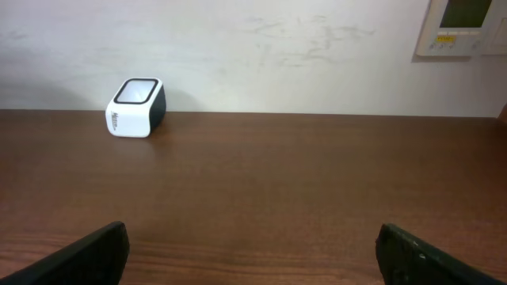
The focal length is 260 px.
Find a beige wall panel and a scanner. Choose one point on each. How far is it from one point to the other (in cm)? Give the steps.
Beige wall panel: pixel (463, 28), depth ~ 51.8 cm
Scanner: pixel (135, 108), depth ~ 49.4 cm
Offset across the image ~ 67.6 cm
Depth offset = 51.8 - 49.4 = 2.4 cm
Total distance = sqrt(offset across the image**2 + depth offset**2) = sqrt(67.6**2 + 2.4**2) = 67.6 cm
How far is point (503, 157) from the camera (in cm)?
46.0
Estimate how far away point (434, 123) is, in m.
0.589
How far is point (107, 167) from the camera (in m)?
0.430
